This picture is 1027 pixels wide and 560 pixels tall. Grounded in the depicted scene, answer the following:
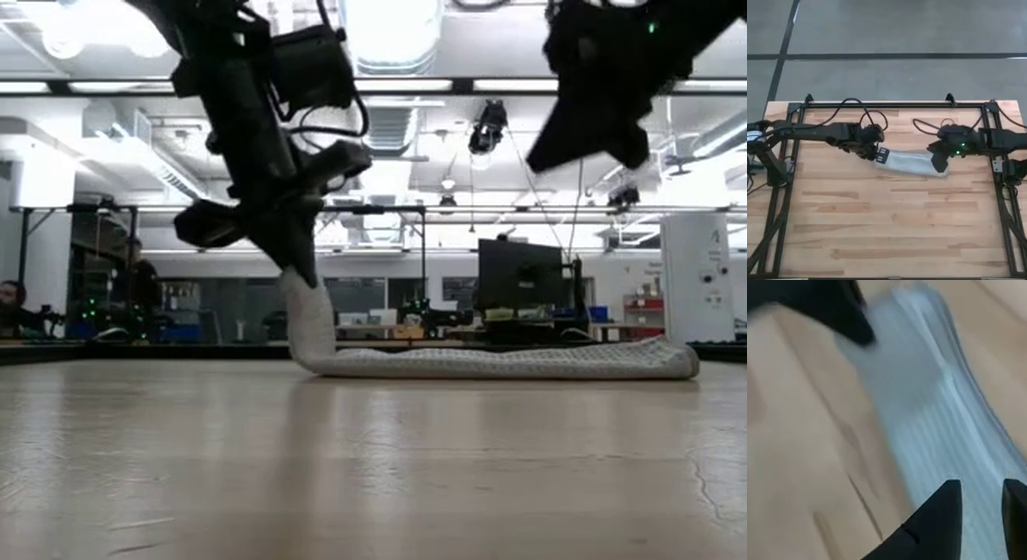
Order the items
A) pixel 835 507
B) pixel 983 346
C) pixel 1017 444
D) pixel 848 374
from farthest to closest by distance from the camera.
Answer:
pixel 848 374, pixel 983 346, pixel 835 507, pixel 1017 444

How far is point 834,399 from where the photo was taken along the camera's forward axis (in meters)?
0.39

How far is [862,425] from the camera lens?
0.36 metres

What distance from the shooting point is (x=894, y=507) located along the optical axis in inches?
12.20

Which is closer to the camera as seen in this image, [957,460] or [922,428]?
[957,460]

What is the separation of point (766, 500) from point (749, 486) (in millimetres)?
26

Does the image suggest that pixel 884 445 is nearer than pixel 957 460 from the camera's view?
No

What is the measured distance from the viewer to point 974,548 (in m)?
0.27

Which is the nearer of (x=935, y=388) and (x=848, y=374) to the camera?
(x=935, y=388)

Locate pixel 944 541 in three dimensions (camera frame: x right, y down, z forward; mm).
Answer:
(11, 23, 68)

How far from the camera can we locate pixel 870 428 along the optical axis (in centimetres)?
35.9

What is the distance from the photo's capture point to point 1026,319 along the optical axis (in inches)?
14.23

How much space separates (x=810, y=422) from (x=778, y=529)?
0.349ft

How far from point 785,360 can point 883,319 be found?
0.18 m

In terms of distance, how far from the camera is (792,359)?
444 mm

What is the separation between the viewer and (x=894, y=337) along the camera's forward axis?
317 millimetres

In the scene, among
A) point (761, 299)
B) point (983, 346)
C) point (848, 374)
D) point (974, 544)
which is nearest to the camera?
point (761, 299)

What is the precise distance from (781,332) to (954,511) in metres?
0.43

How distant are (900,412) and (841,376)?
0.09m

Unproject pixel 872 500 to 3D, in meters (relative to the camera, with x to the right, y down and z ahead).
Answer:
(-0.011, 0.068, 0.320)

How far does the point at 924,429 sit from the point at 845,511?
98mm

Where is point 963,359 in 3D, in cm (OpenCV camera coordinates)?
(7.6, -6.0, 36.2)

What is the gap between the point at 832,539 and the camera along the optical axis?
12.42 inches
